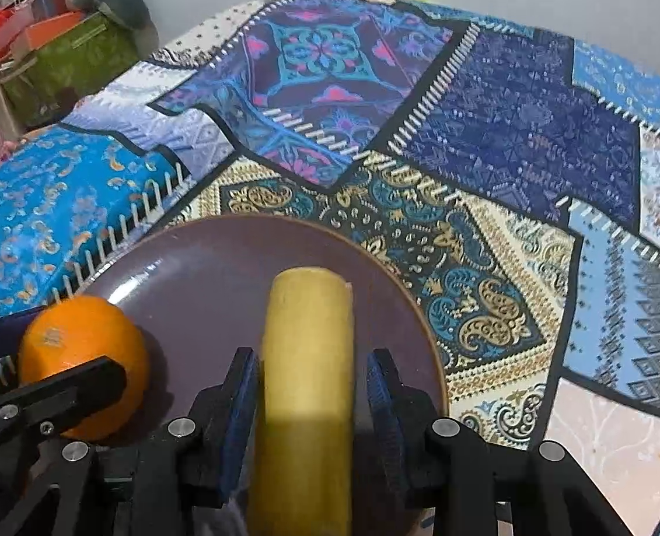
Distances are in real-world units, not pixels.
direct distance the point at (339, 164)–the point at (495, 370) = 165 millimetres
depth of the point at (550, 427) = 130 millimetres
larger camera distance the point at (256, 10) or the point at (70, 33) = The point at (70, 33)
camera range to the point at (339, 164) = 242 millimetres
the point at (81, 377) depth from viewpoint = 93 millimetres
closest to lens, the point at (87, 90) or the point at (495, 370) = The point at (495, 370)
